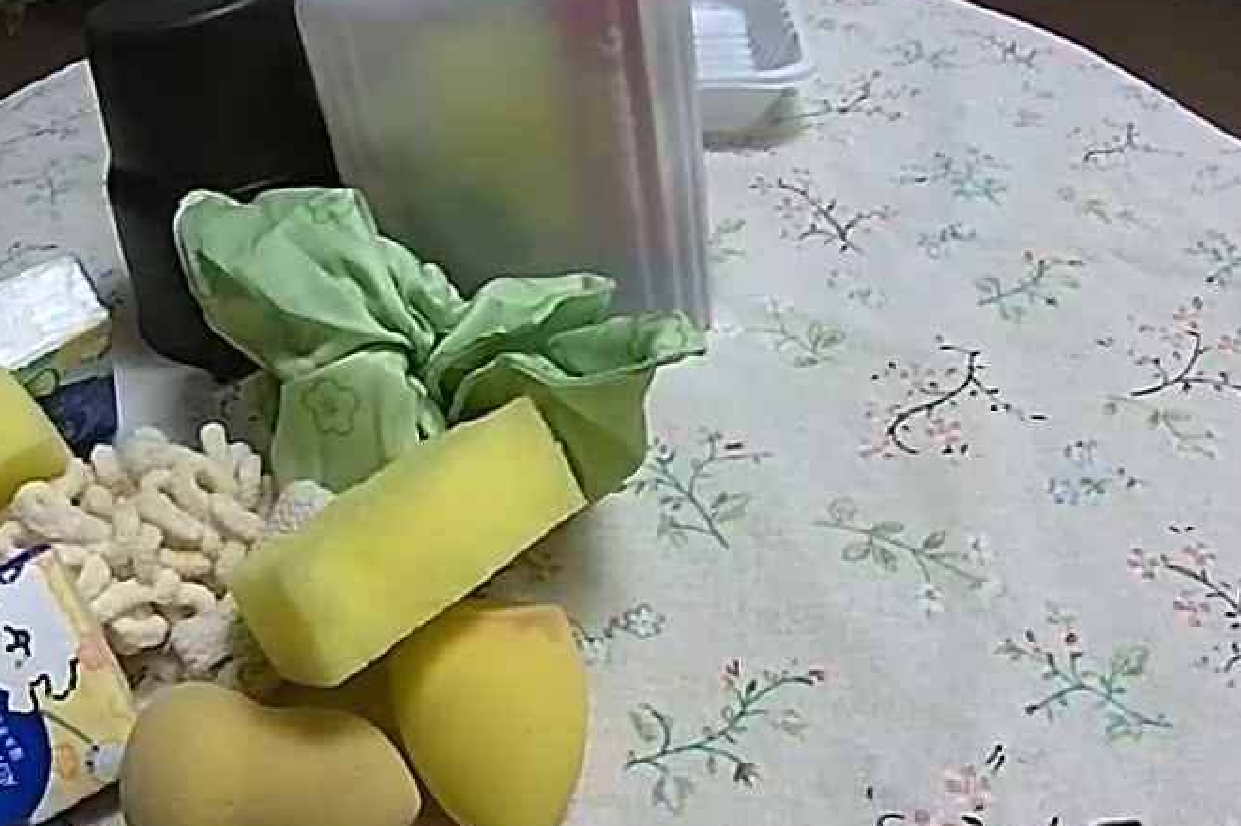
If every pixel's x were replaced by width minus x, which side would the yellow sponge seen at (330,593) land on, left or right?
right

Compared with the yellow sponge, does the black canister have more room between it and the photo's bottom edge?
yes

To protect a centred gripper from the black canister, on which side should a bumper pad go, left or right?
left

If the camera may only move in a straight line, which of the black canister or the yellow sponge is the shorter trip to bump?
the yellow sponge

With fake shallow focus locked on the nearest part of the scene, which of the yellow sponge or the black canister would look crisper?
the yellow sponge

